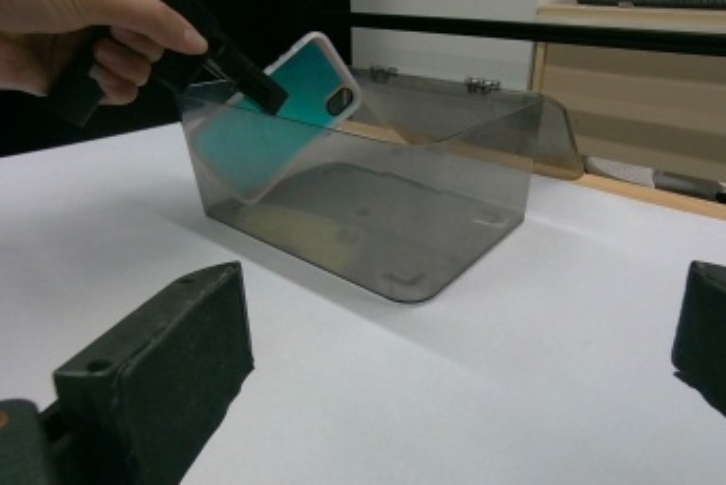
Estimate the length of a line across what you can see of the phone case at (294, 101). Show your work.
Actual size ≈ 13.5 cm
Opposite edges: (216, 175), (340, 59)
Apparent size = √((340 - 216)² + (175 - 59)²) = 170 px
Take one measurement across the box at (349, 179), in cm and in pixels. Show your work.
Actual size ≈ 25.4 cm
Opposite edges: (191, 156), (525, 206)
Apparent size = √((525 - 191)² + (206 - 156)²) = 338 px
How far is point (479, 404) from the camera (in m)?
0.209
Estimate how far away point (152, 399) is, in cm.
6.2
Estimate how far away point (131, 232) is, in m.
0.345
